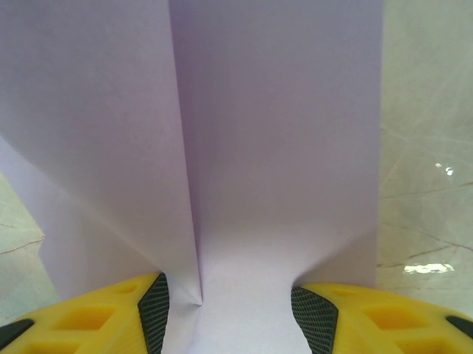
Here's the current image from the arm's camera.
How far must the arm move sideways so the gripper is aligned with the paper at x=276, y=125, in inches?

right by 0.3 inches

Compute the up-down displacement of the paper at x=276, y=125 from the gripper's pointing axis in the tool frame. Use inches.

up by 2.2 inches

